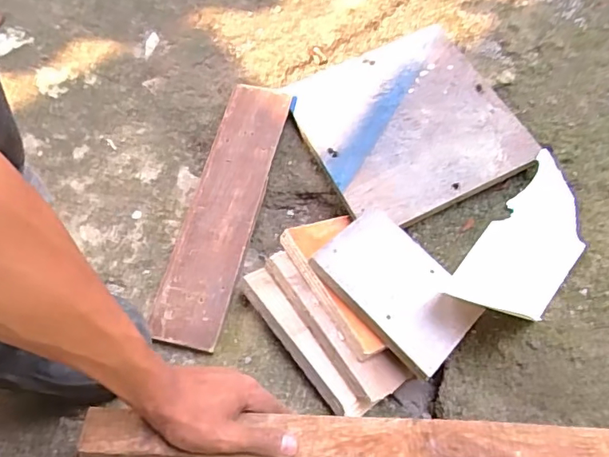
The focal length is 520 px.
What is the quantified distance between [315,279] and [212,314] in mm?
118

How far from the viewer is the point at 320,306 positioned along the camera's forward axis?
551 millimetres

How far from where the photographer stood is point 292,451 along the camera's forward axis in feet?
1.380

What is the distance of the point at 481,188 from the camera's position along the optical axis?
0.634 metres

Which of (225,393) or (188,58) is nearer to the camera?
(225,393)

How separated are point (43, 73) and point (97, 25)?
115 mm

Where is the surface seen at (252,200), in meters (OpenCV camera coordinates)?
(-0.063, -0.034, 0.624)

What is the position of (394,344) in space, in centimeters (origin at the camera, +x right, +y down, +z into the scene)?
(9.1, 11.8, 52.3)

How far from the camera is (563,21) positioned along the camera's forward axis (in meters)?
0.774

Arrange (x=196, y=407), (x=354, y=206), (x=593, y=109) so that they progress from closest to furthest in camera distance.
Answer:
(x=196, y=407), (x=354, y=206), (x=593, y=109)

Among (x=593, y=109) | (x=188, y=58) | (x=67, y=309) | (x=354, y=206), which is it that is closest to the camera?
(x=67, y=309)

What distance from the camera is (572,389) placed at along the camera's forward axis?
0.537 m

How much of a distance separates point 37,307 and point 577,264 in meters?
0.555

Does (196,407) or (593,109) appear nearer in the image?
(196,407)

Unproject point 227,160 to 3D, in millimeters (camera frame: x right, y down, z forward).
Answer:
(-97, -85, 648)

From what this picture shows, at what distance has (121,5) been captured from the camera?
2.723ft

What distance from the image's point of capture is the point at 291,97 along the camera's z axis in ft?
2.247

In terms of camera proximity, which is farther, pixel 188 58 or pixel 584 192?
pixel 188 58

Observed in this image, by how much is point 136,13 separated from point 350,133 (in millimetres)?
420

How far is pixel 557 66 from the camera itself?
735 millimetres

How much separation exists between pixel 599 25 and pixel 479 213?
378 millimetres

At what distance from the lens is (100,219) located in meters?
0.638

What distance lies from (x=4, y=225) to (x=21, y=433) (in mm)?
360
